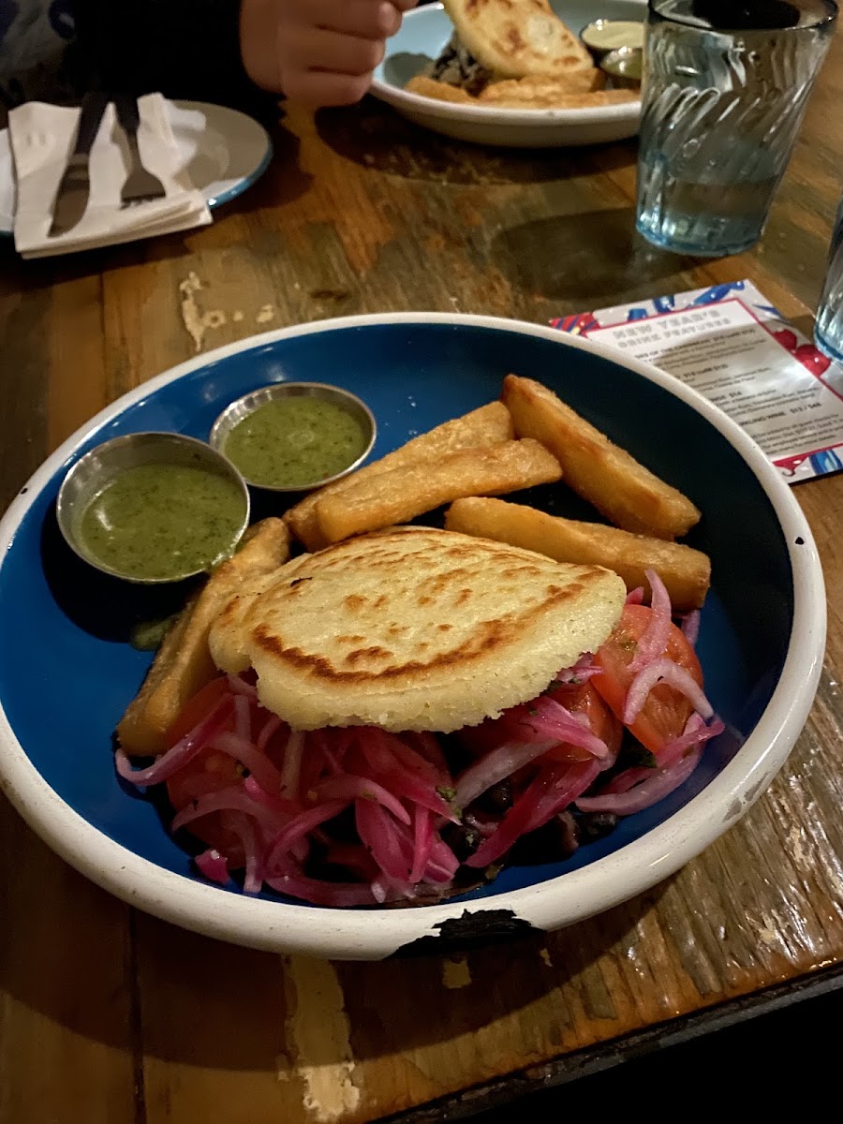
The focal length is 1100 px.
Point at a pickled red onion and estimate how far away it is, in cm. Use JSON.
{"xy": [645, 788], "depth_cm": 30.5}
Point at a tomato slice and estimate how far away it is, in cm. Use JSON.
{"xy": [661, 696], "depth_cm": 31.9}
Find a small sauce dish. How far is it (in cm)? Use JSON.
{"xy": [153, 507], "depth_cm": 40.2}
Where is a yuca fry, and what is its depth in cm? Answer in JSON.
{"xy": [586, 546], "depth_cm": 35.2}
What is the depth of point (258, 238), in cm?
56.0
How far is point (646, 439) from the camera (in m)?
0.399
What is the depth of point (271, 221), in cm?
57.2
